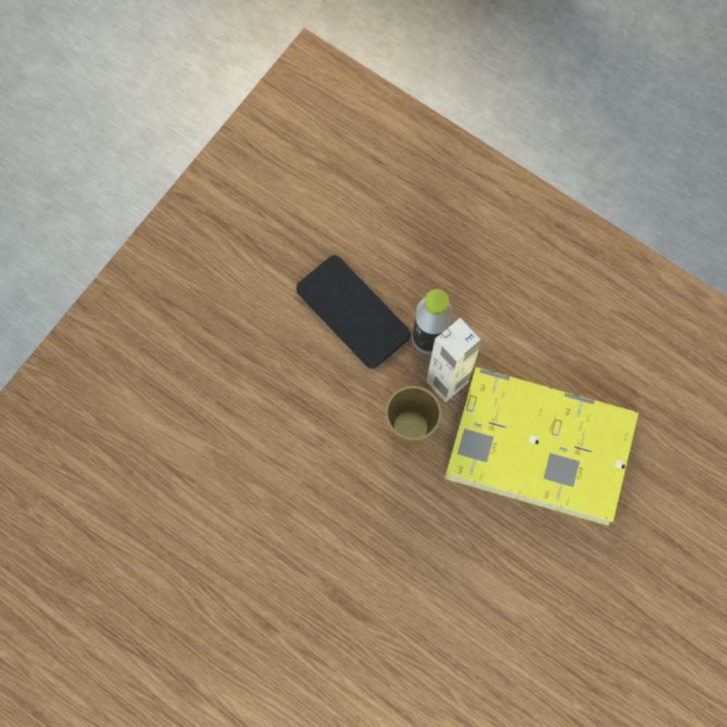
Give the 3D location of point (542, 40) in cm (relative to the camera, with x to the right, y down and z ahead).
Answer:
(40.1, -72.3, 281.6)

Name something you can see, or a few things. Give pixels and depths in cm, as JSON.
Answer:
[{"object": "book", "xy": [542, 446], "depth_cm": 163.3}, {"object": "phone", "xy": [353, 312], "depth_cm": 170.6}]

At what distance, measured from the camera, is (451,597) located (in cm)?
160.3

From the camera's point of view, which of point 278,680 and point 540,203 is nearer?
point 278,680

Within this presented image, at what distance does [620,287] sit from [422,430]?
343 mm

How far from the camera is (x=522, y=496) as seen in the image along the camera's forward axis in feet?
5.296

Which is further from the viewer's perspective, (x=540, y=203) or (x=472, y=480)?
(x=540, y=203)

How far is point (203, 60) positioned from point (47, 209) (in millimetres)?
481

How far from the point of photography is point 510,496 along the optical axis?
1.640 meters

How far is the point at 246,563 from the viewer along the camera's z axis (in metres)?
1.612

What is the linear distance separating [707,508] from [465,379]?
1.170 ft

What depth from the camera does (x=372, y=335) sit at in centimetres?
169.6

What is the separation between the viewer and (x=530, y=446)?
1633 mm

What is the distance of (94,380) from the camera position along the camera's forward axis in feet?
5.517

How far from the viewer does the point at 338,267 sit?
1.725 m

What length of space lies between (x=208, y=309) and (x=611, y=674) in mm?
712

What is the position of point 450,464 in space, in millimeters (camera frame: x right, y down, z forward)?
(112, 130, 1625)
